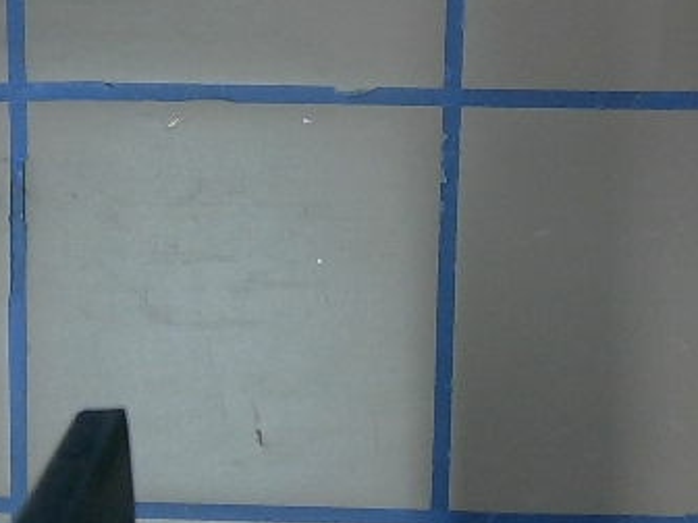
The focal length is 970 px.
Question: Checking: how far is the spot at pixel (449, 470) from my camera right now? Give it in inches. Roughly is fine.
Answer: The z-distance from the camera to the spot at pixel (449, 470) is 22 in.

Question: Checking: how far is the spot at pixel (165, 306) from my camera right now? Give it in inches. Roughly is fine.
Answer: The z-distance from the camera to the spot at pixel (165, 306) is 21 in.

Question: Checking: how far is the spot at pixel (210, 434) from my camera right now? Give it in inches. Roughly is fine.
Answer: The z-distance from the camera to the spot at pixel (210, 434) is 22 in.

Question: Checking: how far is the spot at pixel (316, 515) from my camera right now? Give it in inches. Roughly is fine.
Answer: The z-distance from the camera to the spot at pixel (316, 515) is 22 in.

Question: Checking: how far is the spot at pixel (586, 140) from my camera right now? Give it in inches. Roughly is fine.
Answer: The z-distance from the camera to the spot at pixel (586, 140) is 20 in.

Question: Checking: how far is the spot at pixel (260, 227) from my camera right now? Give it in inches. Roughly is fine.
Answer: The z-distance from the camera to the spot at pixel (260, 227) is 21 in.

